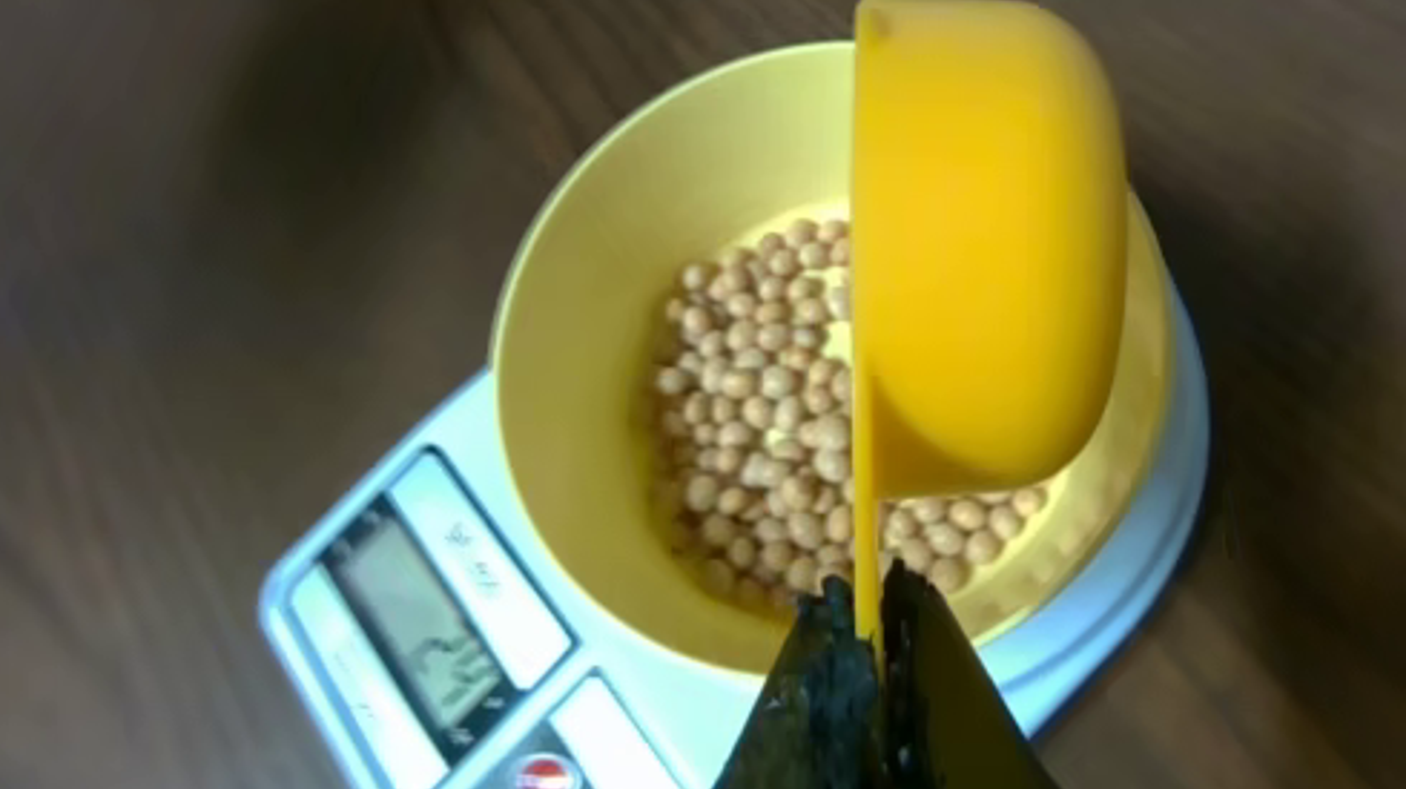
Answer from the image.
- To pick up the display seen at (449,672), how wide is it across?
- 20 mm wide.
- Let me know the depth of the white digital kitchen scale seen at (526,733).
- The depth is 205 mm.
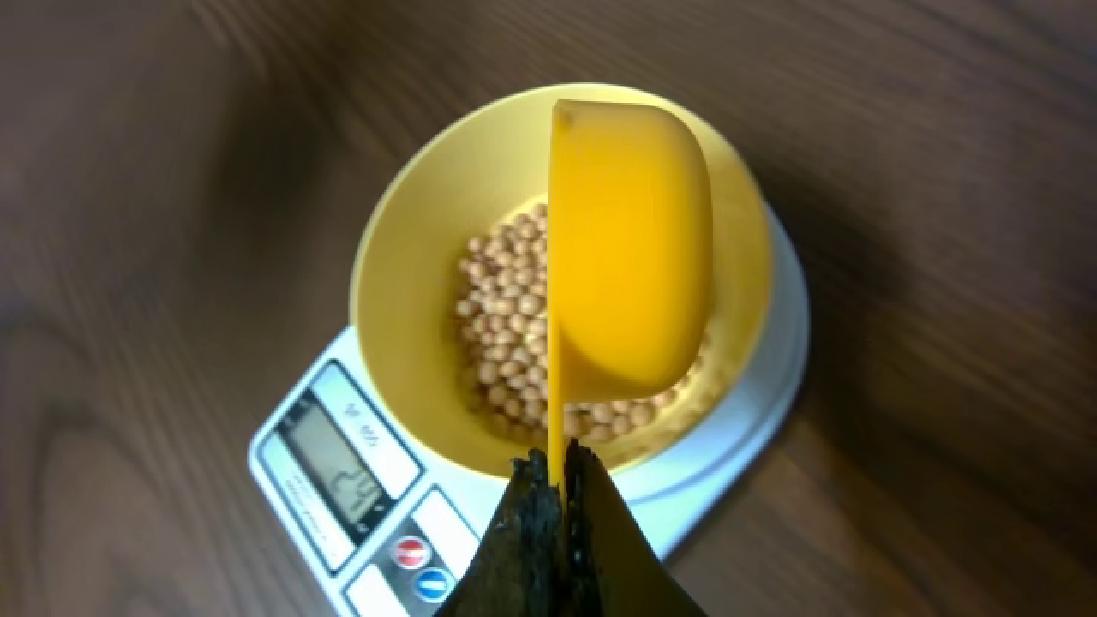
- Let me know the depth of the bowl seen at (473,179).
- The depth is 191 mm.
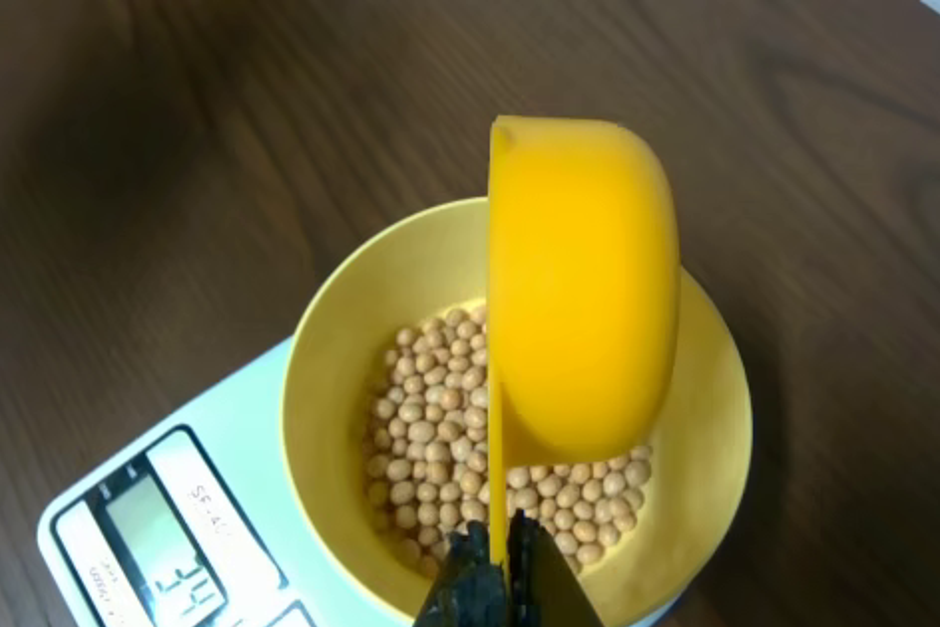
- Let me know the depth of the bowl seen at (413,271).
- The depth is 193 mm.
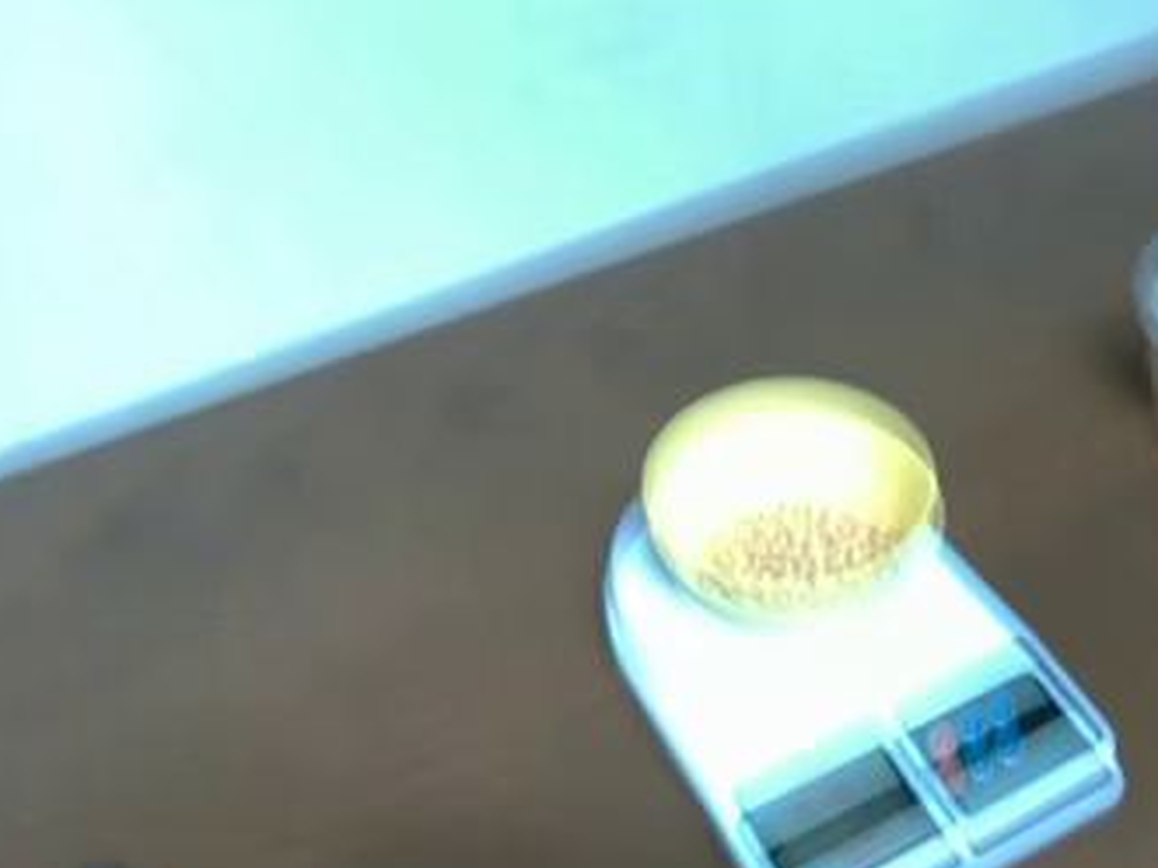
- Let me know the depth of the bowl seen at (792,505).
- The depth is 492 mm.
